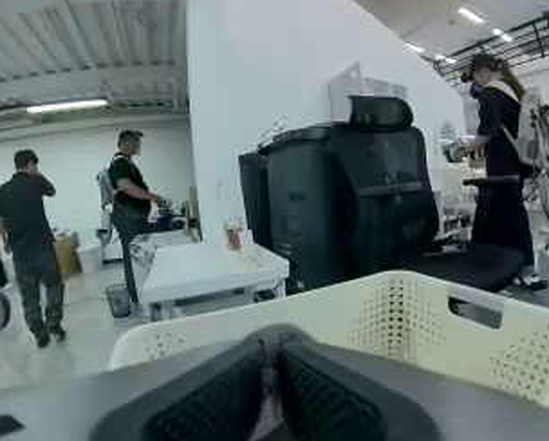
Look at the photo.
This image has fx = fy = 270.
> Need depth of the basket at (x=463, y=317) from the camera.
It's roughly 27.3 cm from the lens.
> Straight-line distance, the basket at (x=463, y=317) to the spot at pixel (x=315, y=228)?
About 100.7 cm apart.
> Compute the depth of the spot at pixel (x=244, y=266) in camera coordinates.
Close to 93.5 cm.
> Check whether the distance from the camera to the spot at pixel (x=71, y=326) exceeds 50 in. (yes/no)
yes
